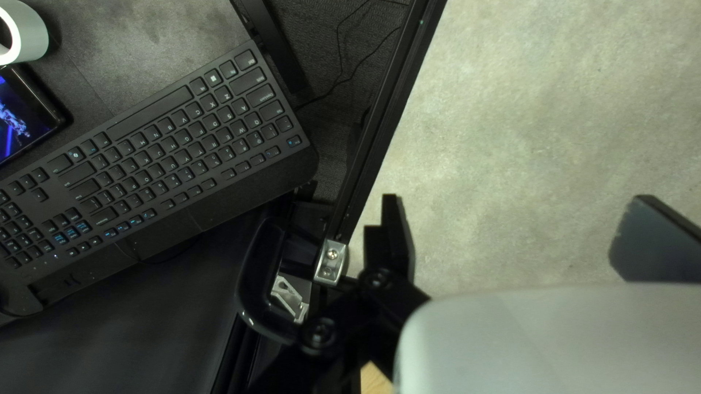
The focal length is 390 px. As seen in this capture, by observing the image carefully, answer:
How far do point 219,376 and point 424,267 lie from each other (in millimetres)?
465

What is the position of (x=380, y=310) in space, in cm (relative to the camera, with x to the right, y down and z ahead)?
(0.8, 2.8, 10.0)

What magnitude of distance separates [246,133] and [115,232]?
8.70 inches

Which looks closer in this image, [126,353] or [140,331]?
[126,353]

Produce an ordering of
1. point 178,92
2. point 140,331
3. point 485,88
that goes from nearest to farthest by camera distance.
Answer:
point 485,88, point 178,92, point 140,331

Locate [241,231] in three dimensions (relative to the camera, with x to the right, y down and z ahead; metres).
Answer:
(-0.285, 0.086, 1.019)

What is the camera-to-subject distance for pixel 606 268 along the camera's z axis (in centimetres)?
33.7

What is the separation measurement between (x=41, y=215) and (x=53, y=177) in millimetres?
58

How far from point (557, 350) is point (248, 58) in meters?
0.411

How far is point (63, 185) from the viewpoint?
1.539 feet

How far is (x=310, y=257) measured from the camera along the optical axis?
1.454 ft

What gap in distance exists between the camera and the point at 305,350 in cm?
9.3

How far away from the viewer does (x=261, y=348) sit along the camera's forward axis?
703mm

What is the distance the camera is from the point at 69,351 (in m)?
0.637

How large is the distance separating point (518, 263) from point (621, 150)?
116 mm

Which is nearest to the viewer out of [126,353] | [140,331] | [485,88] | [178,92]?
[485,88]

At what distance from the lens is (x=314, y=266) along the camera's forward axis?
318 mm

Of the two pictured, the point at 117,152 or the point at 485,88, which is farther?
the point at 117,152

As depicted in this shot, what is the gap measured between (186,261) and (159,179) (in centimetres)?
46.7

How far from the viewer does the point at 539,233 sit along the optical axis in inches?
12.59

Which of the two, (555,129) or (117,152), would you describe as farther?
(117,152)

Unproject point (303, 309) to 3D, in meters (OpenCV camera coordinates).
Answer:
(-0.035, 0.083, 0.290)

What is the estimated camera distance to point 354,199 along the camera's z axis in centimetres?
30.4
